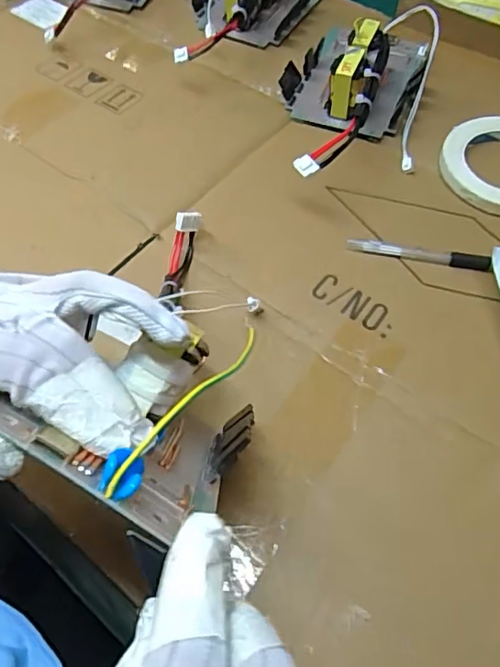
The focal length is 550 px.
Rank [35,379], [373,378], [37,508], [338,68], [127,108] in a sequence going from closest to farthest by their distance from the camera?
[35,379]
[37,508]
[373,378]
[338,68]
[127,108]

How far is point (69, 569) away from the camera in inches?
13.21

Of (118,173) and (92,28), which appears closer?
(118,173)

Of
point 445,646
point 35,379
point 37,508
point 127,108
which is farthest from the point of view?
point 127,108

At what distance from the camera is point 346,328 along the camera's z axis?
0.403 meters

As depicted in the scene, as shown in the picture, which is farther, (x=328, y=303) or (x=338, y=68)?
(x=338, y=68)

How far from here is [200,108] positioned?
1.751ft

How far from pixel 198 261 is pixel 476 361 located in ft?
0.721

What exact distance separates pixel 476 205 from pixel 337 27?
0.912ft

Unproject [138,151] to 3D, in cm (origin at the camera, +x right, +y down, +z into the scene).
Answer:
(-10.3, -17.1, 49.5)

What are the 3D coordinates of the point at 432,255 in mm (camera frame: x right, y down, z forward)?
(145, -64, 432)

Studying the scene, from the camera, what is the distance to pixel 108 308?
9.37 inches

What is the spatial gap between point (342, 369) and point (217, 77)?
359mm

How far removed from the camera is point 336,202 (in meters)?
0.468

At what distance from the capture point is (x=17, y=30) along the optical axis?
0.615 m

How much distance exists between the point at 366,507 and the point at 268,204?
25.5 cm

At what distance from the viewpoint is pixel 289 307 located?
1.349ft

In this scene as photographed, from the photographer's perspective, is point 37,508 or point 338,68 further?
point 338,68

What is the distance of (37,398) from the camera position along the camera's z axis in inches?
8.24

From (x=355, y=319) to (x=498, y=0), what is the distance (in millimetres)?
482

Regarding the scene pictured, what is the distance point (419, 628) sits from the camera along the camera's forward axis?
1.012 ft

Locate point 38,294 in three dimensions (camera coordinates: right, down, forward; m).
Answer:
(-0.094, -0.018, 0.244)

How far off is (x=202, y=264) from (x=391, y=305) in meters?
0.151
